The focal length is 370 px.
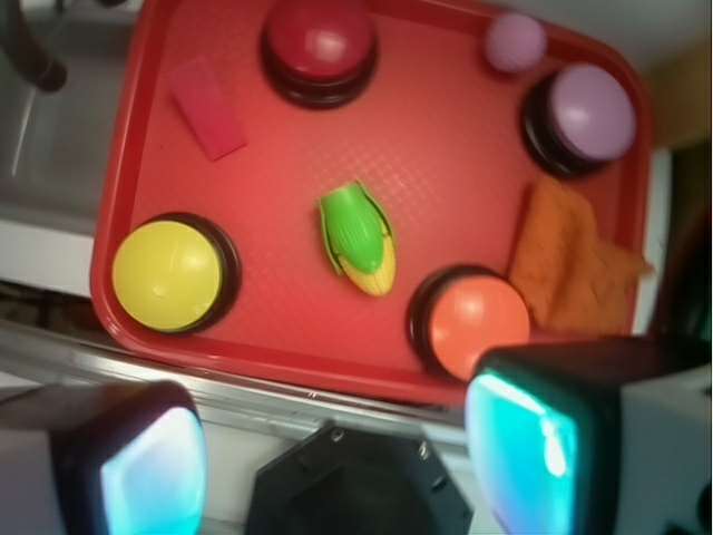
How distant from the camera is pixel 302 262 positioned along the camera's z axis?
26.8 centimetres

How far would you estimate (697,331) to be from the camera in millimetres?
286

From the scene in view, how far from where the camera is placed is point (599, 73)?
10.07 inches

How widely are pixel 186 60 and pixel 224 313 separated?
0.185 metres

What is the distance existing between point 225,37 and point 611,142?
11.56 inches

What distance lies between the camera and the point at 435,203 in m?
0.274

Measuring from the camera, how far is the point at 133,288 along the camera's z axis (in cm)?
22.4

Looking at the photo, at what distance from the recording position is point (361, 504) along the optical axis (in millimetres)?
208

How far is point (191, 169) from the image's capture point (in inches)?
10.21

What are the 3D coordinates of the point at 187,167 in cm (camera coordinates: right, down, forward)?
(-10.8, -7.5, 25.9)

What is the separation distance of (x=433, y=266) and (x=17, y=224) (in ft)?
1.014

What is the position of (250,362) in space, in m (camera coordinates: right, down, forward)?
(-0.061, 0.062, 0.253)

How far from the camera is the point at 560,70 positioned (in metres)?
0.260

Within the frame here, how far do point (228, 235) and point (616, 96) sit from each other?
0.305 metres

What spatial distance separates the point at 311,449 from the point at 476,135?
0.255 meters

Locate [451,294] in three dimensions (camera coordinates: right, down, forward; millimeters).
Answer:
(76, 15, 245)

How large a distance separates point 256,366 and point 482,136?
238 millimetres

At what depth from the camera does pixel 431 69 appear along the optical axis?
0.273 meters
